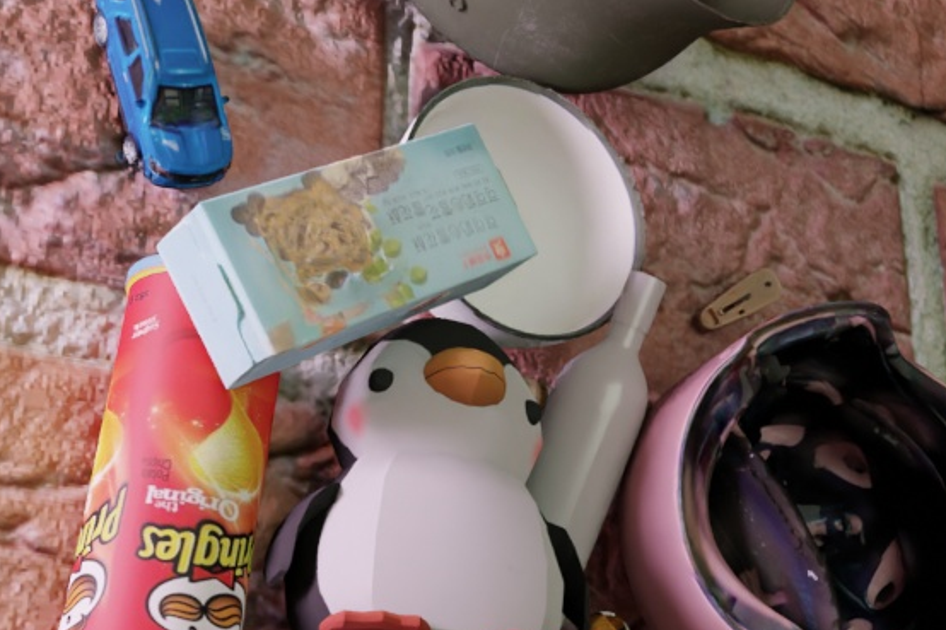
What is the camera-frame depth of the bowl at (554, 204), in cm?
87.3
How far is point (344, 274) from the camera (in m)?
0.713
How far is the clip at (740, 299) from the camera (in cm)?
98.5
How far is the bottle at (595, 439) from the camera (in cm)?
83.4
